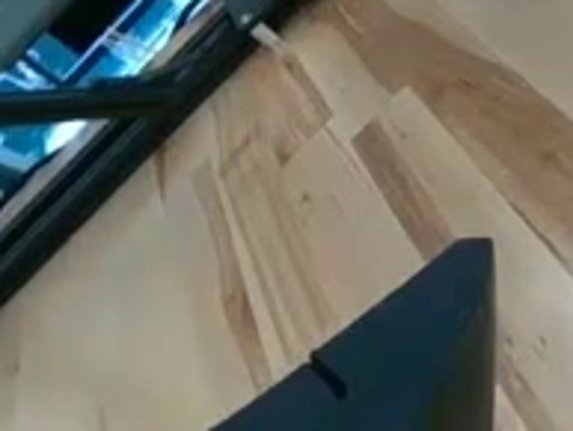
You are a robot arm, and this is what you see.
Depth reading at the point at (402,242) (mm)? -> approx. 438 millimeters
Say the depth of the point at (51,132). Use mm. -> approx. 891 millimeters
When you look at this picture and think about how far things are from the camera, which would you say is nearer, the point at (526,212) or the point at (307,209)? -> the point at (526,212)
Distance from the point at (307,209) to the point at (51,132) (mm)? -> approx. 423 millimeters
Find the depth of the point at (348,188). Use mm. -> approx. 505 millimeters
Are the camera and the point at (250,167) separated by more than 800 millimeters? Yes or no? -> no
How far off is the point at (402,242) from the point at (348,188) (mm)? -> approx. 75 millimeters
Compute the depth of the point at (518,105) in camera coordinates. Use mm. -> approx. 431 millimeters
